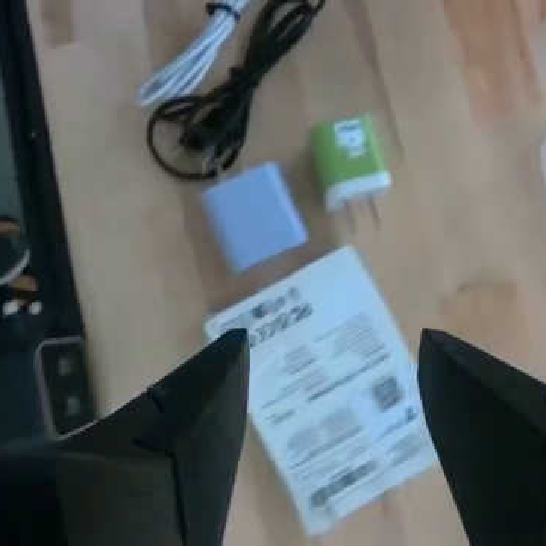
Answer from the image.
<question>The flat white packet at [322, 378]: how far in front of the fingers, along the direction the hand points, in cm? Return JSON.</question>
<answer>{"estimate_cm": 10.5}</answer>
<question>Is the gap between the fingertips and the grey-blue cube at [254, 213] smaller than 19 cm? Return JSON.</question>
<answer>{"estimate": true}</answer>
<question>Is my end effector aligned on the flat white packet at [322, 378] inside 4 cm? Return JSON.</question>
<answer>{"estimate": false}</answer>
